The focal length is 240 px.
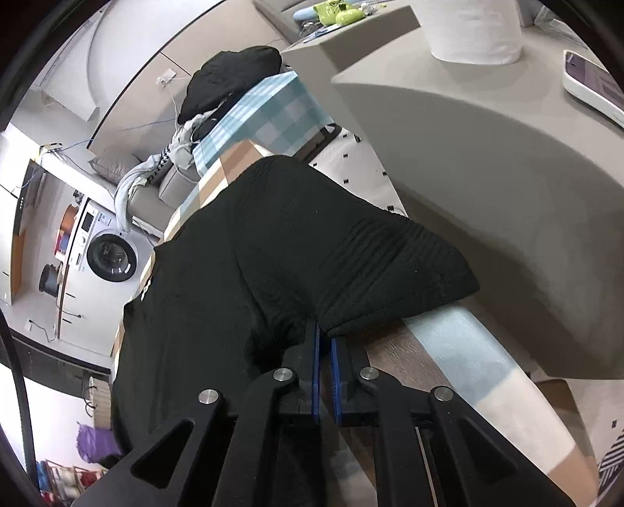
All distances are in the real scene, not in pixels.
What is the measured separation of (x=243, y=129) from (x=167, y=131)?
1.79 m

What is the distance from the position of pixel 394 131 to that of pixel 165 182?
1867 millimetres

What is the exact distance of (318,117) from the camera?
3.240ft

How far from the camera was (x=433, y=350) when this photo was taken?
0.13 m

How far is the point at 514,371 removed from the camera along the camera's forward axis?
3.78 inches

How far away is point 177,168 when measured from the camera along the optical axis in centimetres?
139.8

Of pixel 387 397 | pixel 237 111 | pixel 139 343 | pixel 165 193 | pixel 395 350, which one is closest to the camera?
pixel 387 397

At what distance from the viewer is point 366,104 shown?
7.83 inches

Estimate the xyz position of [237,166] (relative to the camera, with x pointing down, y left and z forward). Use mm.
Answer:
(-185, 149, 374)

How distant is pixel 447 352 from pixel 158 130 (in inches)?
112.30

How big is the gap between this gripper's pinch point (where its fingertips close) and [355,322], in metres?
0.02

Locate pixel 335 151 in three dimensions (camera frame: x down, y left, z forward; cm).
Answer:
(-58.0, -6.6, 106.1)

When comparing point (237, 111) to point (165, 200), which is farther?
point (165, 200)

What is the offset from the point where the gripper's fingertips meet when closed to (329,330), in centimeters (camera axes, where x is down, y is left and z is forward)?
(-0.3, -0.3, 0.4)

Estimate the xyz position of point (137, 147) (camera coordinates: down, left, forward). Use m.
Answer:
(-1.325, 1.976, 1.734)

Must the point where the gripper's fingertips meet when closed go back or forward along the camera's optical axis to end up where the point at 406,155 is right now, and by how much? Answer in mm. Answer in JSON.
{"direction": "forward", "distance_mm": 95}

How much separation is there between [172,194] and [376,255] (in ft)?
6.16

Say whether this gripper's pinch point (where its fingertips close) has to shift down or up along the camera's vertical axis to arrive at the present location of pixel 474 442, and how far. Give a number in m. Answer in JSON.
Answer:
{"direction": "down", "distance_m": 0.020}

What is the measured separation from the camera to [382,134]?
227mm

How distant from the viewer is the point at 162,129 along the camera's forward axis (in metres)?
1.76

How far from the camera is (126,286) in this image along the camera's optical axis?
2004 millimetres

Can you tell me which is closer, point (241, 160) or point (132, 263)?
point (241, 160)

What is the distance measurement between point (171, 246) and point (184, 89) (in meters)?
2.60

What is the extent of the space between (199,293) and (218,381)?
0.13 metres

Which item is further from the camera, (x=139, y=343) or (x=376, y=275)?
(x=139, y=343)

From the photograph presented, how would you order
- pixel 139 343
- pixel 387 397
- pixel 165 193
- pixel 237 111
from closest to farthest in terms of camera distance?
pixel 387 397 < pixel 139 343 < pixel 237 111 < pixel 165 193

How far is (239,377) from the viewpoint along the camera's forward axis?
0.18 metres
